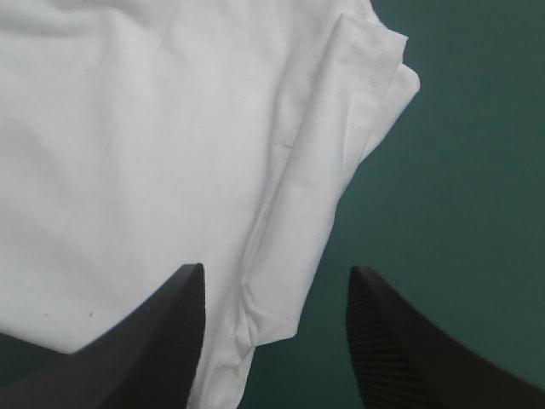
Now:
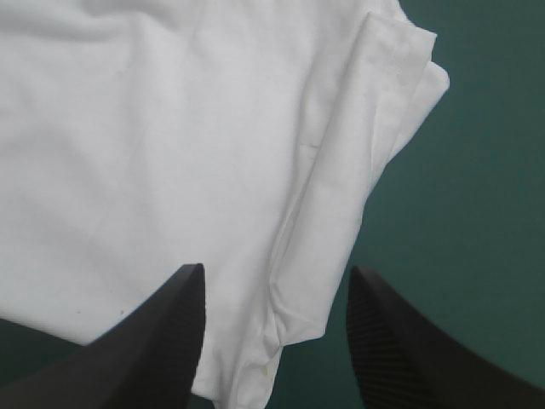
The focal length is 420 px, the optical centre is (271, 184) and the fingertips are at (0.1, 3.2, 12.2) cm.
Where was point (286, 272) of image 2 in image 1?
[258, 272]
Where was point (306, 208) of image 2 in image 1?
[279, 208]
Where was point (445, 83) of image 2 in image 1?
[416, 84]
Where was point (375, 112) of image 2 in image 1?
[347, 112]
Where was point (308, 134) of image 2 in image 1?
[282, 134]
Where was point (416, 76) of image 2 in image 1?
[388, 77]
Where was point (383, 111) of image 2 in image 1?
[355, 111]
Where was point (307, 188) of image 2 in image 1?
[280, 188]
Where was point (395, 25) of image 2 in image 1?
[367, 27]
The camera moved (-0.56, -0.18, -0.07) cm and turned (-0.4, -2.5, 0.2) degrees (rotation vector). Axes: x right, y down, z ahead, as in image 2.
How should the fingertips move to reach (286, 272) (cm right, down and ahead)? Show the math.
In image 1: (258, 272)
Lens distortion: small
Corrected for the turn = (258, 272) rotated by (0.4, 2.5, -0.2) degrees = (277, 269)
Parallax in x = 277 − 286 = -9 px, too small to triangulate
Depth by eye ≈ 25.9 cm
Right of the camera = (x − centre x) × depth / focal length = (286 − 271) × 25.9 / 420 = 0.9 cm
Down from the camera = (y − centre y) × depth / focal length = (272 − 184) × 25.9 / 420 = 5.4 cm
From the fingertips = (right, down, depth) − fingertips = (0.9, 5.4, 25.9) − (0.1, 3.2, 12.2) = (0.8, 2.2, 13.7) cm
Between the fingers? no
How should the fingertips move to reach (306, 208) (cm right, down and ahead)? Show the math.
In image 1: (279, 208)
Lens distortion: small
Corrected for the turn = (279, 208) rotated by (0.4, 2.5, -0.2) degrees = (297, 205)
Parallax in x = 297 − 306 = -9 px, too small to triangulate
Depth by eye ≈ 26.6 cm
Right of the camera = (x − centre x) × depth / focal length = (306 − 271) × 26.6 / 420 = 2.2 cm
Down from the camera = (y − centre y) × depth / focal length = (208 − 184) × 26.6 / 420 = 1.5 cm
From the fingertips = (right, down, depth) − fingertips = (2.2, 1.5, 26.6) − (0.1, 3.2, 12.2) = (2.1, -1.7, 14.4) cm
Between the fingers? no
